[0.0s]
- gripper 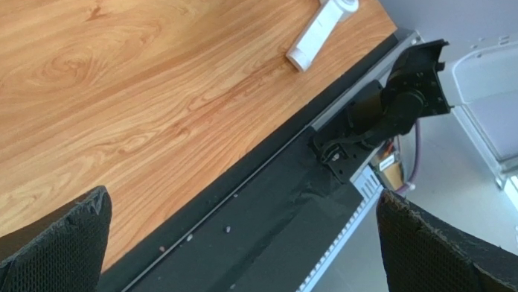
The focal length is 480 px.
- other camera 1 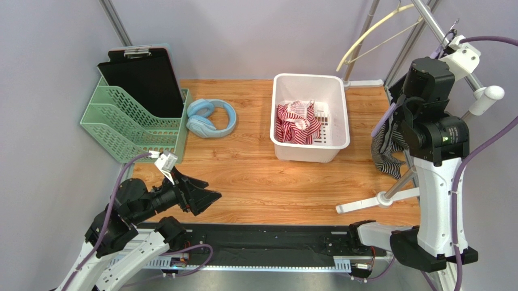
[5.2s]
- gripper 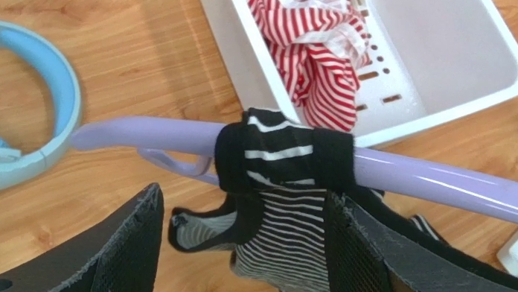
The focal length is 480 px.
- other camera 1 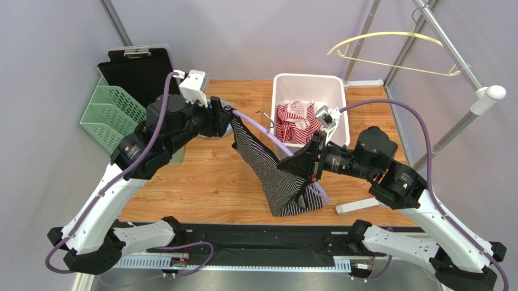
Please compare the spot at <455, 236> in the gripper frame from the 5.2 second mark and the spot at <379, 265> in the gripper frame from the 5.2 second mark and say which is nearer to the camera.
the spot at <379, 265> in the gripper frame from the 5.2 second mark

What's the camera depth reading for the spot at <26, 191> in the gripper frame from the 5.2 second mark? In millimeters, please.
503 mm

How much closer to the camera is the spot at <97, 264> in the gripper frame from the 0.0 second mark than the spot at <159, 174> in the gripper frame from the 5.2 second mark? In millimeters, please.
409 mm

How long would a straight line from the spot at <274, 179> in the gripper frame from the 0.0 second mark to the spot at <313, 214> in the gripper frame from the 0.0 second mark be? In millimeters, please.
61 mm

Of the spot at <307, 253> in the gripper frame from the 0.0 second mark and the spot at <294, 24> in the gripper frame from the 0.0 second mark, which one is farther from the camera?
the spot at <294, 24> in the gripper frame from the 0.0 second mark

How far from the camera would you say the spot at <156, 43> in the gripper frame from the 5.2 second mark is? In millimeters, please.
600 mm

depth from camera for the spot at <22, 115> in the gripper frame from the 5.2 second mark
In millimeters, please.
530 mm

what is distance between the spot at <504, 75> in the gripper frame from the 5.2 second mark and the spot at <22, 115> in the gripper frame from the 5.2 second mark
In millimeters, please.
524 mm

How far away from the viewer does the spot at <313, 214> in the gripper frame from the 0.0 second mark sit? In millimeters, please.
553 mm

